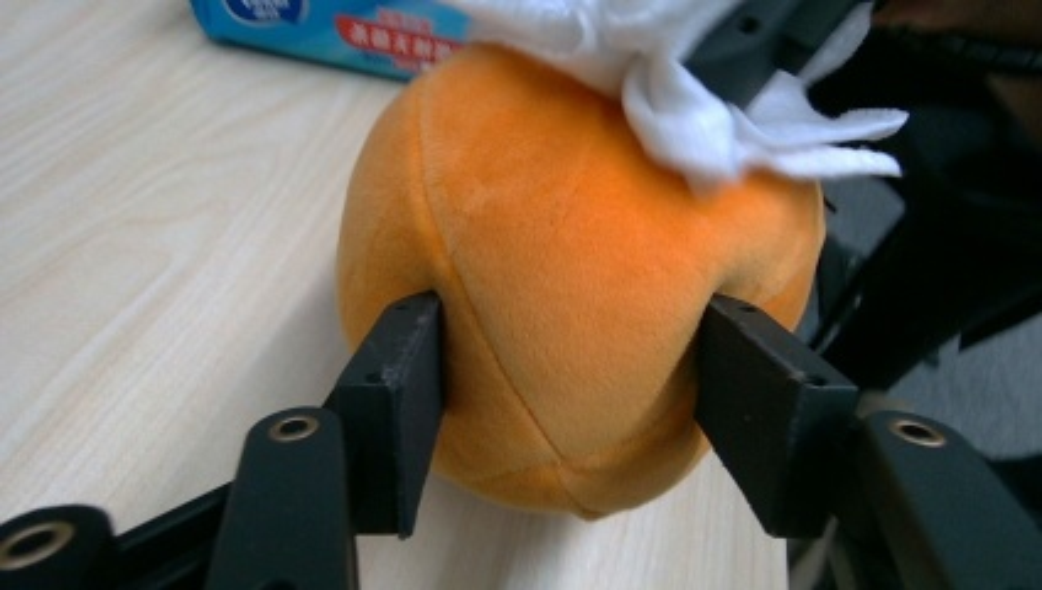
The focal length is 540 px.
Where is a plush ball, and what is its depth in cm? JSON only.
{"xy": [514, 212], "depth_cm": 9.3}
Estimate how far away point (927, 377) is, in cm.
114.1
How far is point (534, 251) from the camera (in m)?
0.092
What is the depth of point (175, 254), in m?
0.185
